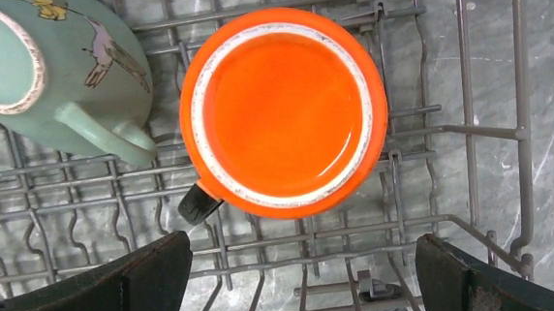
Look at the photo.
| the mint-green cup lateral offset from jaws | Left by 4.4 inches. |
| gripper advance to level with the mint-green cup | 2.8 inches. |
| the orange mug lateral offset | Left by 0.4 inches. |
